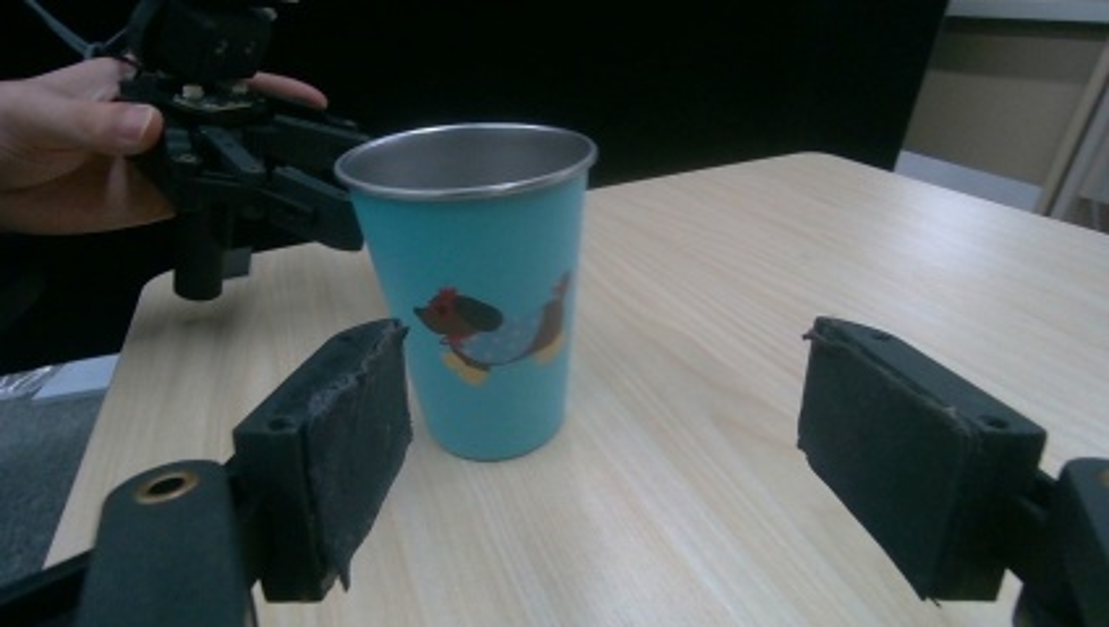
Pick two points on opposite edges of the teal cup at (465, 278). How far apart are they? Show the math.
Actual size ≈ 12.9 cm
Edge pixels: (465, 126), (465, 458)
Size in pixels = 458 - 126 = 332 px
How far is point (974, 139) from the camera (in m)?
1.395
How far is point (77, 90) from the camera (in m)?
0.248
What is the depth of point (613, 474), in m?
0.217
